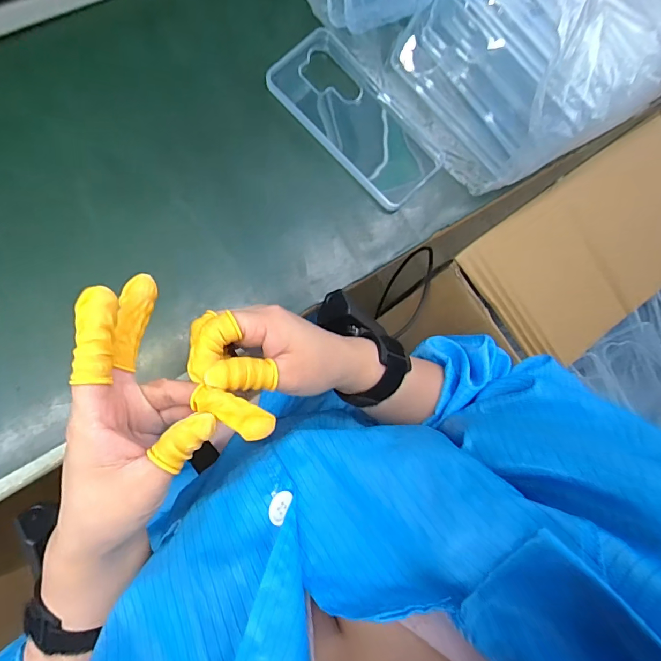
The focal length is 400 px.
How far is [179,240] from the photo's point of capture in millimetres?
354

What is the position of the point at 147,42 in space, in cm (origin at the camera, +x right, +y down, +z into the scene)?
(-16.4, -25.8, 36.2)

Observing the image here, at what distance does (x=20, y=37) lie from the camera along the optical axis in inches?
13.76

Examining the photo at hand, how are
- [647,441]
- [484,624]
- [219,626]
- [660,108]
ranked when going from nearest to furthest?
[484,624] < [219,626] < [647,441] < [660,108]

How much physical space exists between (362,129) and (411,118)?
5.0 centimetres

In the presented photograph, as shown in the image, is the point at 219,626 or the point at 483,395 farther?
the point at 483,395

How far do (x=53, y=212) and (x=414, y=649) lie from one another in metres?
0.395

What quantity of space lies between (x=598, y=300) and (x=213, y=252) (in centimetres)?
47.5

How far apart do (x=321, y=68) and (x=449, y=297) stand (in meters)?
0.268

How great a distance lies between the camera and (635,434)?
0.815 feet

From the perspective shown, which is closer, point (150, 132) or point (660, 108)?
point (150, 132)

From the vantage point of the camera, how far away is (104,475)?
201 millimetres

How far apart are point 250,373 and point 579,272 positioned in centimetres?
51.6

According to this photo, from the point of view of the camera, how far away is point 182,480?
0.444m

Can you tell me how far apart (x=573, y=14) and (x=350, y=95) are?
18.5cm

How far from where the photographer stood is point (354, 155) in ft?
1.264

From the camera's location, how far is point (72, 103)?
1.126 feet

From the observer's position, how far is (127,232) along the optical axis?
13.65 inches

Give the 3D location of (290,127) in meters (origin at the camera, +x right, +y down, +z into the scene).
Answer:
(-0.037, -0.186, 0.370)

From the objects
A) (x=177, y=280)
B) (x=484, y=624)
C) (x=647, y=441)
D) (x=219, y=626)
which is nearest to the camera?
(x=484, y=624)

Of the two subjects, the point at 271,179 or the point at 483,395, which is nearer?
the point at 483,395

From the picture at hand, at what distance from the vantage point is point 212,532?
0.826 feet

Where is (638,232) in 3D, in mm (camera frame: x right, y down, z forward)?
(383, -122, 503)
